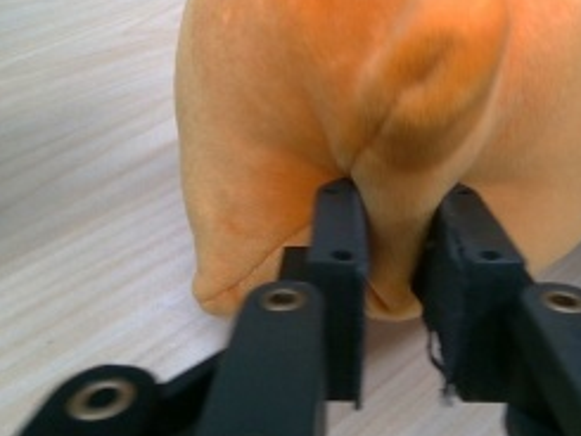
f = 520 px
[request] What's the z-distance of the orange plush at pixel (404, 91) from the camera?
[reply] Its depth is about 8.0 cm.
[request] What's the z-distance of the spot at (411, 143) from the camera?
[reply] Its depth is about 8.3 cm.
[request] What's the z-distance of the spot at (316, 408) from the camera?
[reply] Its depth is about 5.5 cm.
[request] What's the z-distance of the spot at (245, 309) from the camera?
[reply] Its depth is about 7.1 cm.
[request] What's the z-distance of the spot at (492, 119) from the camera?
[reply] Its depth is about 8.6 cm.
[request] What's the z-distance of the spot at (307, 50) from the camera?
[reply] Its depth is about 8.6 cm.
